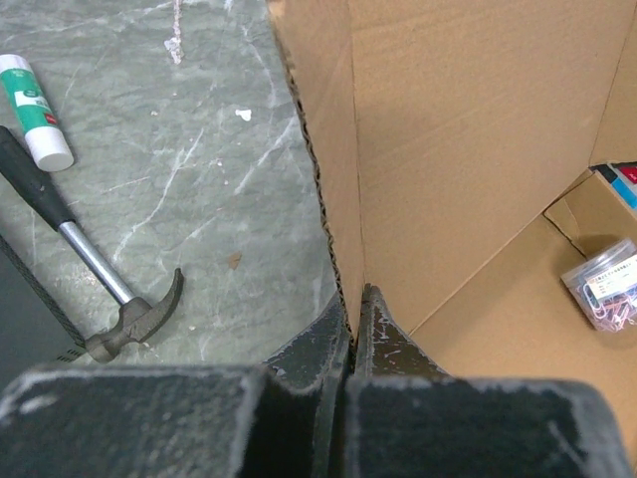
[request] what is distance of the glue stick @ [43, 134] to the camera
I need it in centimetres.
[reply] 26.3cm
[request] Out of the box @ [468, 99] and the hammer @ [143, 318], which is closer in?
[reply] the box
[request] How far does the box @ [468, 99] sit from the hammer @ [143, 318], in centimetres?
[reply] 21.3cm
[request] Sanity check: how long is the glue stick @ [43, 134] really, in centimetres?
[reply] 8.5cm
